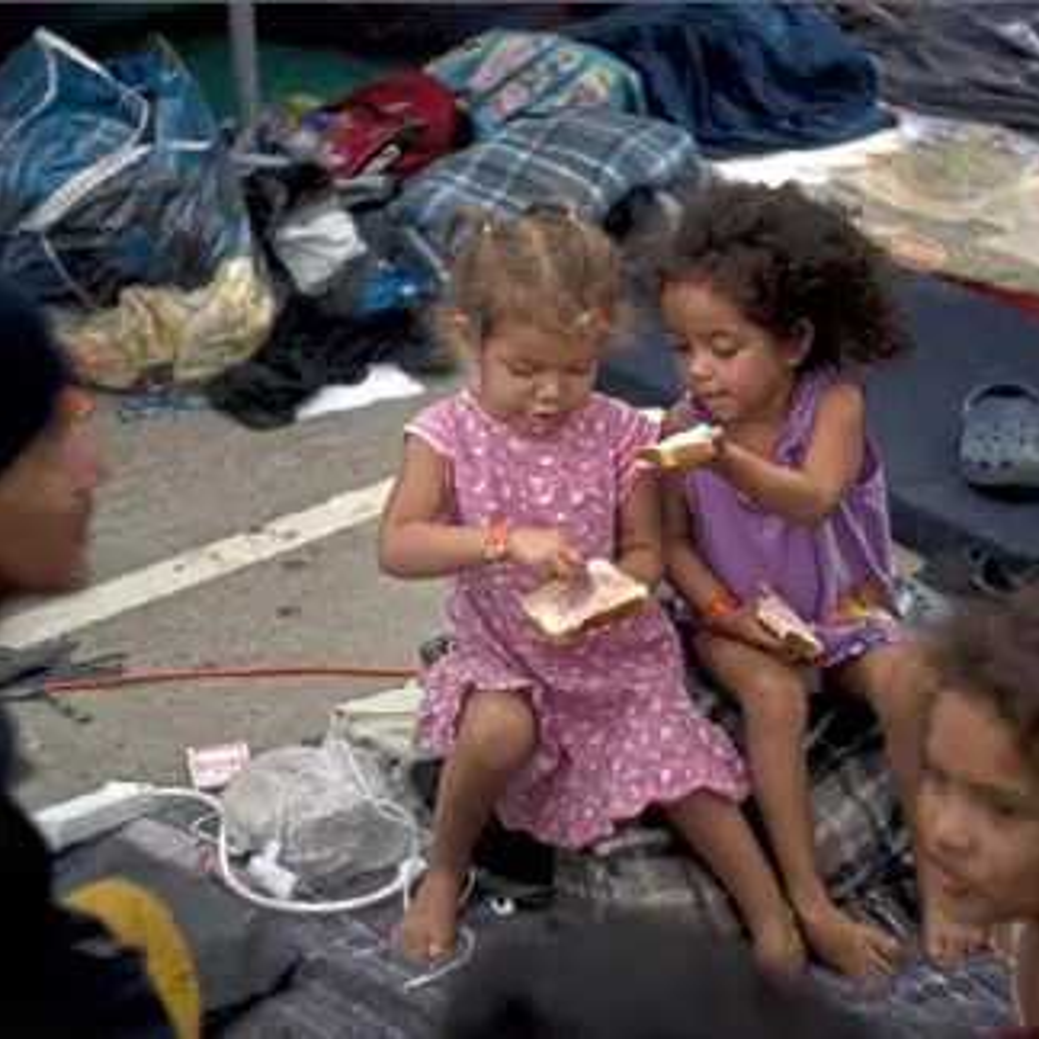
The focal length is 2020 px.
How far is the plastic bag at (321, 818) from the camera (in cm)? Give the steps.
Edges: (222, 818), (419, 818)
Real span ~ 30.3 cm
Span in the image = 419 - 222 = 197 px
Distance = focal length * real span / span in the image = 2020 * 30.3 / 197 = 310.7 cm
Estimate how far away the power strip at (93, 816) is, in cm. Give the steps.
Edges: (39, 830), (151, 785)
Real span ~ 18.8 cm
Span in the image = sqrt((151 - 39)**2 + (830 - 785)**2) = 121 px
Distance = focal length * real span / span in the image = 2020 * 18.8 / 121 = 313.9 cm
